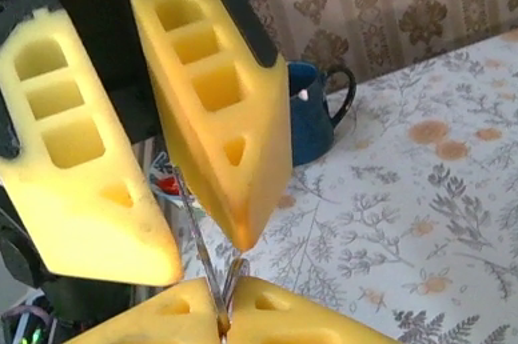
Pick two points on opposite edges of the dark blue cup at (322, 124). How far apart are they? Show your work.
True size ≈ 8.8 cm
Edges: (322, 72), (322, 155)
Apparent size = 155 − 72 = 83 px
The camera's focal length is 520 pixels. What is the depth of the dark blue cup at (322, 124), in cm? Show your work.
Distance = focal length × true size / apparent size = 520 × 8.8 / 83 = 55.1 cm
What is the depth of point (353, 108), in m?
0.61
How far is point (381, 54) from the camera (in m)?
0.73
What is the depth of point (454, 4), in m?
0.71
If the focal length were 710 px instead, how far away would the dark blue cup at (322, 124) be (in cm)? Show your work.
Distance = focal length × true size / apparent size = 710 × 8.8 / 83 = 75.3 cm
